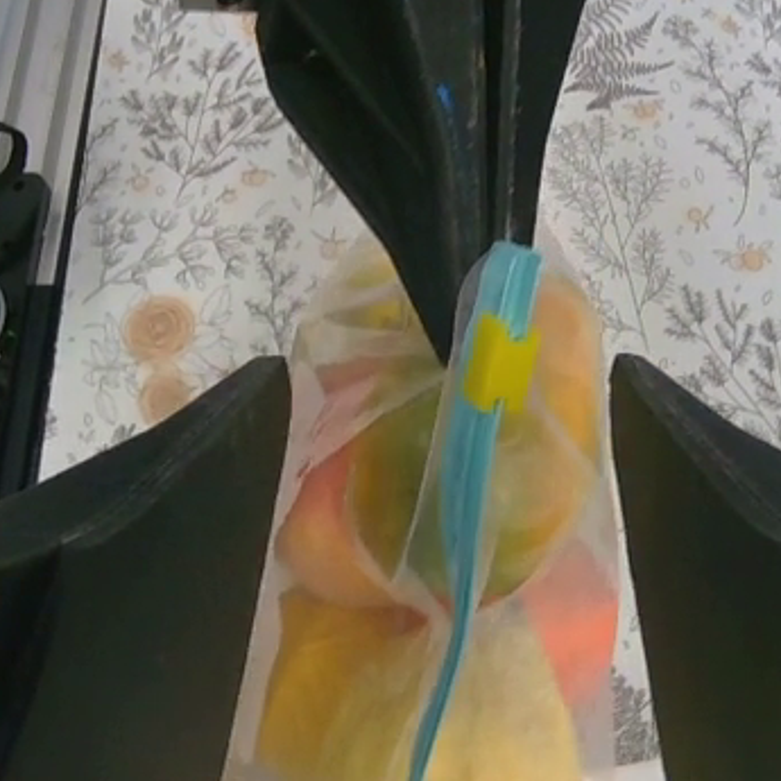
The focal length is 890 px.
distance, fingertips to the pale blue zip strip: 0.022 m
